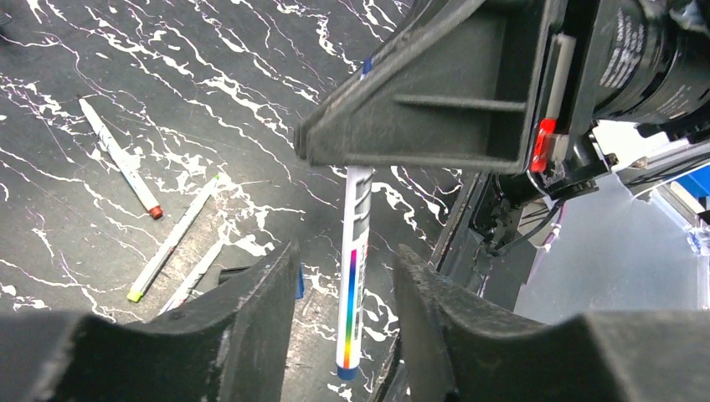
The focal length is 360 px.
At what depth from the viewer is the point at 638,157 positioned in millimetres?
384

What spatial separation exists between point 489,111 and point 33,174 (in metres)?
0.353

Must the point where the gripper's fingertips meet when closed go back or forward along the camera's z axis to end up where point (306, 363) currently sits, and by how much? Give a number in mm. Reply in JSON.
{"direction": "forward", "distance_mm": 189}

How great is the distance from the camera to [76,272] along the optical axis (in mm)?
288

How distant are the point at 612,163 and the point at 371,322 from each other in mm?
312

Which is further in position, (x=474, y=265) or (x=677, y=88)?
(x=474, y=265)

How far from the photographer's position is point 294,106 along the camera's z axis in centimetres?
42.7

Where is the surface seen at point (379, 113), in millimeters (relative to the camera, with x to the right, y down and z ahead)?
(11, -31, 126)

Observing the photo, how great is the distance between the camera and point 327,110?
0.403ft

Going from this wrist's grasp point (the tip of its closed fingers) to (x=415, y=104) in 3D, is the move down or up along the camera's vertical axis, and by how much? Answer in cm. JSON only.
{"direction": "up", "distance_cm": 5.5}

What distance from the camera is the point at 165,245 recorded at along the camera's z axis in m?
0.314

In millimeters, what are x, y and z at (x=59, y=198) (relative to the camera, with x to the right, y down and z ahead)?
(-242, -5, 299)

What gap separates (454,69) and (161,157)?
30.5 centimetres

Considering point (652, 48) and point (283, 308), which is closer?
point (283, 308)

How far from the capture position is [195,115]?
373 millimetres

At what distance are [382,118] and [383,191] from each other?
31.6 cm

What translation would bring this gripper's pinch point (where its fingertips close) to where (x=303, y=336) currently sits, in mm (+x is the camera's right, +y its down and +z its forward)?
(-41, 107, 196)

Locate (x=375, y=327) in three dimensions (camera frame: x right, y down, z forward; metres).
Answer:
(0.028, 0.129, 0.380)

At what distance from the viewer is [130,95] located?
352 millimetres

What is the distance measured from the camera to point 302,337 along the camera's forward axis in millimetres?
345

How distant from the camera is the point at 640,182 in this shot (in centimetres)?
68.1

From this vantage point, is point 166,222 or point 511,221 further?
point 511,221

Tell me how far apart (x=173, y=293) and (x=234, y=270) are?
5.3 cm

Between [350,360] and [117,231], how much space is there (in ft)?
0.838

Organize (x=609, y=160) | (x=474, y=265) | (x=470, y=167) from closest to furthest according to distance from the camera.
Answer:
(x=470, y=167)
(x=609, y=160)
(x=474, y=265)

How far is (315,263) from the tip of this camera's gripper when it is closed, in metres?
0.232

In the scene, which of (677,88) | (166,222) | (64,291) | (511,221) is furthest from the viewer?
(511,221)
